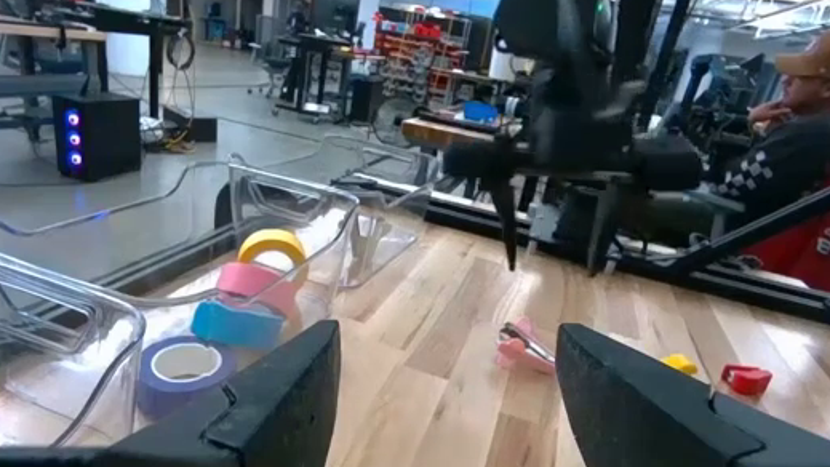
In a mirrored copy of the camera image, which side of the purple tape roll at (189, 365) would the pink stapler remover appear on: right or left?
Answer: Left
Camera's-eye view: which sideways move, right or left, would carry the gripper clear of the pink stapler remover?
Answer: Left
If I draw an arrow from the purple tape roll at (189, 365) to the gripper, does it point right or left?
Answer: Right
